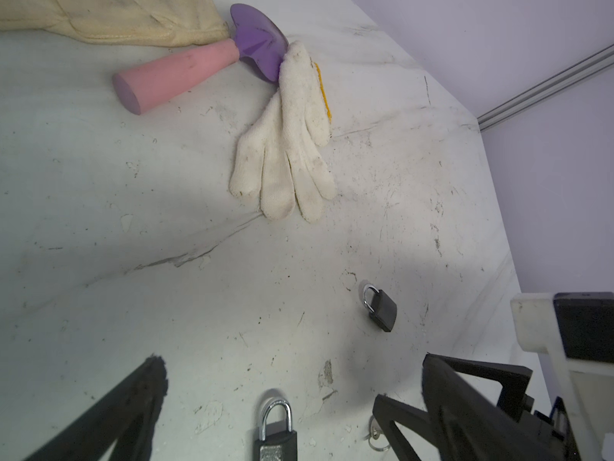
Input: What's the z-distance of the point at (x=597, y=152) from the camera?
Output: approx. 58.4 centimetres
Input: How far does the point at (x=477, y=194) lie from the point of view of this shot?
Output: approx. 58.5 centimetres
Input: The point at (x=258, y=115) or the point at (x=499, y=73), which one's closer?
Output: the point at (x=258, y=115)
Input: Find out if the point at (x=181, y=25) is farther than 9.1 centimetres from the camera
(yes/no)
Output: yes
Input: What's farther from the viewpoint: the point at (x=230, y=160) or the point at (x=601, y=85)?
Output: the point at (x=601, y=85)
